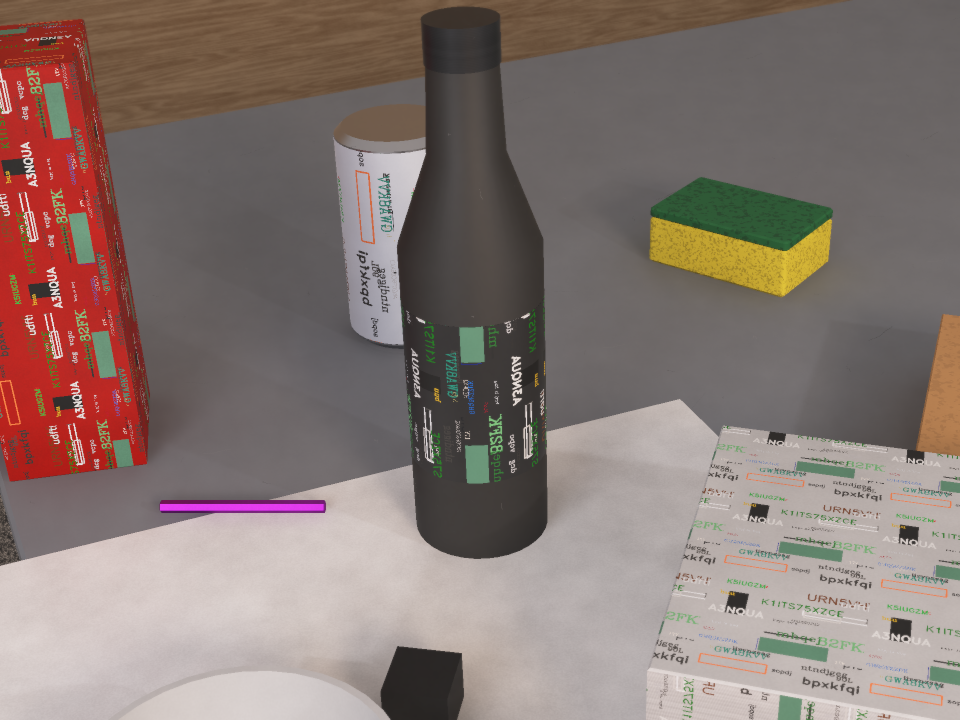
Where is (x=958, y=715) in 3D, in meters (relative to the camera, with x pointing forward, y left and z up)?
(0.441, -0.150, -0.111)

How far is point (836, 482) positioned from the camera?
0.553m

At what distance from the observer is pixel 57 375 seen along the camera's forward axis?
66.0 cm

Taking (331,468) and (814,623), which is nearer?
(814,623)

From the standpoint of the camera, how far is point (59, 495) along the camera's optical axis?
2.205 feet

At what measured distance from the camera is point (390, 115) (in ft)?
2.495

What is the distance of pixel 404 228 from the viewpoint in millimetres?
567

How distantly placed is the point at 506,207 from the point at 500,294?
34 mm

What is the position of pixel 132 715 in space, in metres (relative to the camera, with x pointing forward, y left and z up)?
(0.490, 0.121, -0.124)

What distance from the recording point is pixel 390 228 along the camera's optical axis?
2.445ft

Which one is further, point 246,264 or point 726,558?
point 246,264

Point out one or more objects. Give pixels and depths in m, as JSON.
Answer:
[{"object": "block", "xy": [423, 685], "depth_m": 0.517}]

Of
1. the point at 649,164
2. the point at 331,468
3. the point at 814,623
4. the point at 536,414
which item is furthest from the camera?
the point at 649,164

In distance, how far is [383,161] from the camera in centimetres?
72.7

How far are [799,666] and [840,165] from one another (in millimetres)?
603

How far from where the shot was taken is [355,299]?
2.565 feet

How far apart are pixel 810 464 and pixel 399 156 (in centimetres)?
27.8

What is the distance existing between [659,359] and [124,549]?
0.989 ft
